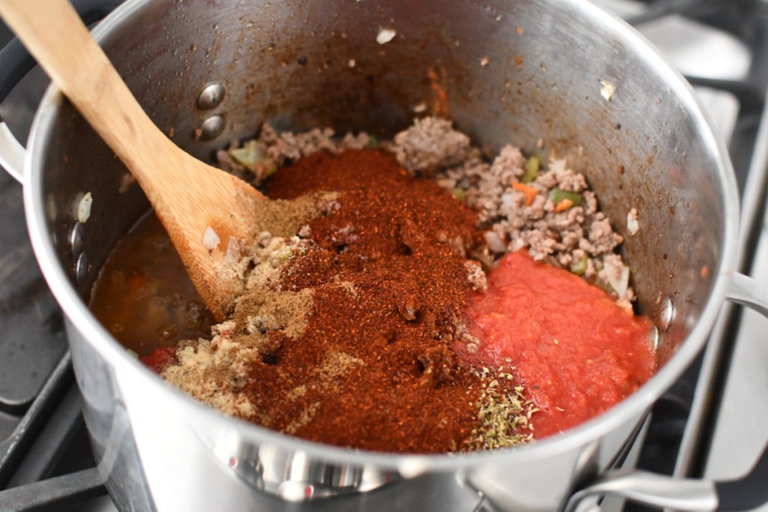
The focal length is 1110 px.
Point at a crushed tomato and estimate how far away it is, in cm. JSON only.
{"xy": [558, 342], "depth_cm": 47.4}
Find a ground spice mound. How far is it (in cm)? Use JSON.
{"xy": [351, 315], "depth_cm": 45.5}
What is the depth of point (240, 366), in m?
0.425
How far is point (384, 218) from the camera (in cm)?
49.7
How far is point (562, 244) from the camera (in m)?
0.521
